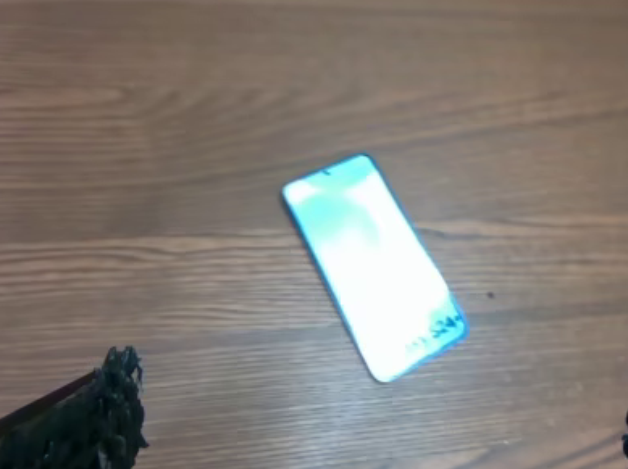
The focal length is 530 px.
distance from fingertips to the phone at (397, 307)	27.4 cm
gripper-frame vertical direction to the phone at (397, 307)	down
